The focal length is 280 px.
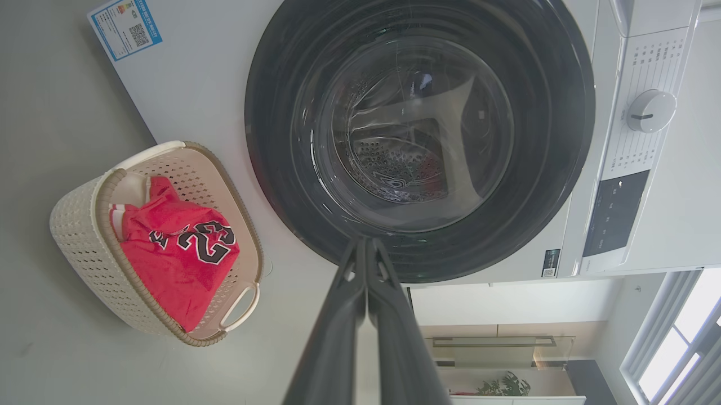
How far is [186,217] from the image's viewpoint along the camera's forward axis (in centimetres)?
31.5

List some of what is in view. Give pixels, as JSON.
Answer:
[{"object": "door", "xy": [419, 135]}]
